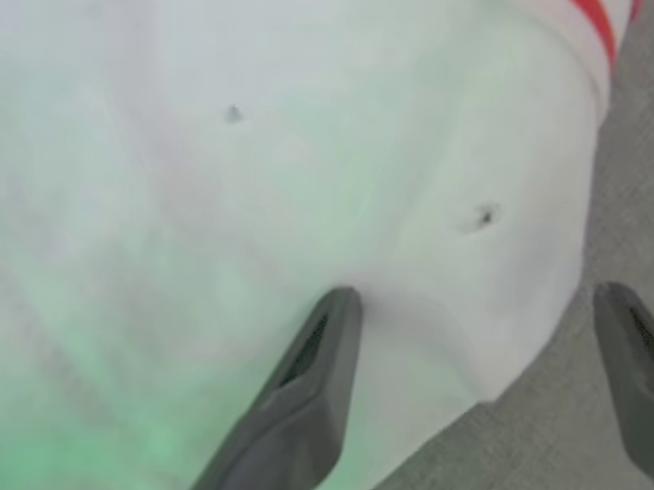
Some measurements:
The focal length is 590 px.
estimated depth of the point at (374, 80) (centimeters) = 11.0
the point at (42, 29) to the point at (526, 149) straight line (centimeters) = 8.4
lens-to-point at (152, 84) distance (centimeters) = 10.6
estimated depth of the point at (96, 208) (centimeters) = 10.5
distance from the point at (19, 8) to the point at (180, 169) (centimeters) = 3.4
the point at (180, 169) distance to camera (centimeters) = 10.7
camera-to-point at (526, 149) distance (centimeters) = 10.8
